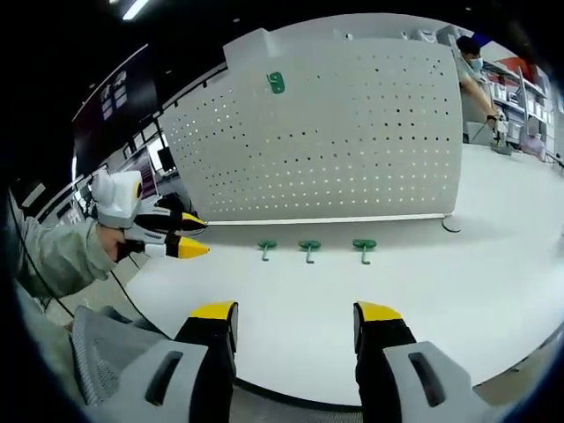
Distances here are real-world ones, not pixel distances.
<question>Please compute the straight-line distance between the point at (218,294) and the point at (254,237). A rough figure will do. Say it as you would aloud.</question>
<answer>Seventeen centimetres.</answer>
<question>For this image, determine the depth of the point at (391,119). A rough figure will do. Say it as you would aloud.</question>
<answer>Twenty-six centimetres.</answer>
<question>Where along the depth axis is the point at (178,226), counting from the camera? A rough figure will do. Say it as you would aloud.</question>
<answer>Twenty-seven centimetres.</answer>
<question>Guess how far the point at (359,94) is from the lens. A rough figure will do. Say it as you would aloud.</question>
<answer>Twenty-five centimetres.</answer>
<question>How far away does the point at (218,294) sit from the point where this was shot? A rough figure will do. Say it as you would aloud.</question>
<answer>Thirty-one centimetres.</answer>
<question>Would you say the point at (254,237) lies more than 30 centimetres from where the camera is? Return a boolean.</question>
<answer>True</answer>
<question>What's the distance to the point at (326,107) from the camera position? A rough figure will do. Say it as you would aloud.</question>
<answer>Twenty-eight centimetres.</answer>
